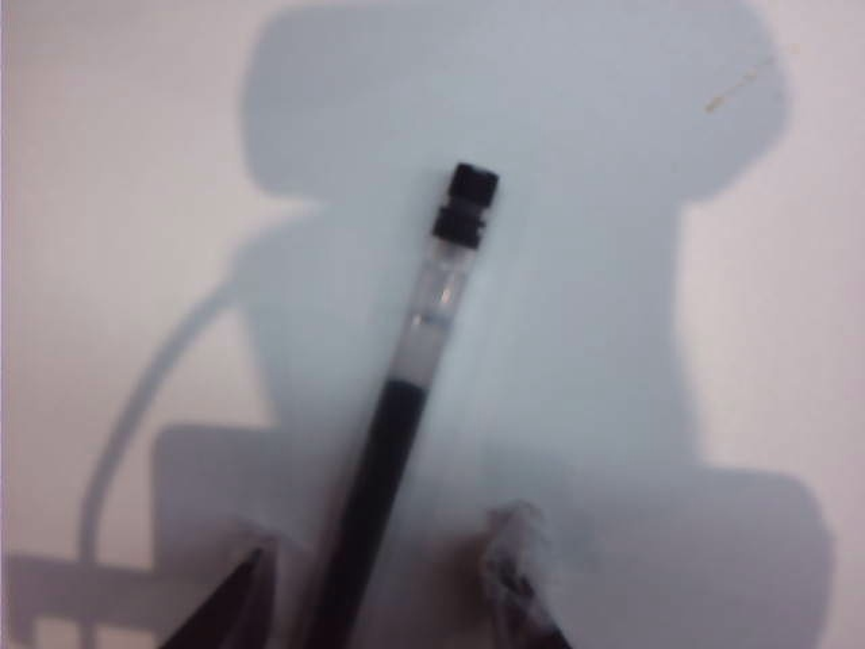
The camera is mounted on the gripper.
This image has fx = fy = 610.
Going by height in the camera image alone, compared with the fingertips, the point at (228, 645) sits lower.
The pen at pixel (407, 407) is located 24 mm from the end effector's fingertips.
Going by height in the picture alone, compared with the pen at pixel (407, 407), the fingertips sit lower.
